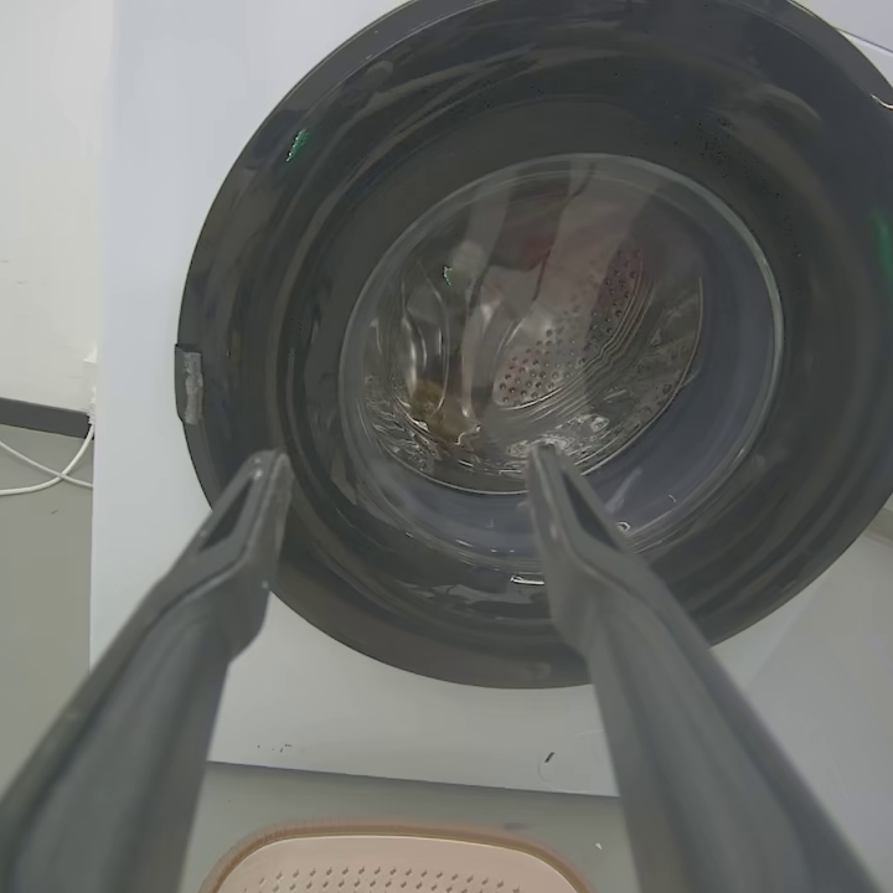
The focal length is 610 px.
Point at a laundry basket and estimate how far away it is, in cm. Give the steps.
Location: (388, 848)
Edge pixels: (222, 857), (558, 857)
Size in pixels = 558 - 222 = 336 px
Real size ~ 25.3 cm
Distance from the camera = focal length * real size / size in pixels = 610 * 25.3 / 336 = 45.9 cm
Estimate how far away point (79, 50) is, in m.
0.844
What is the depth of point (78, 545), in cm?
87.0
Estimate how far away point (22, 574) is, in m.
0.797
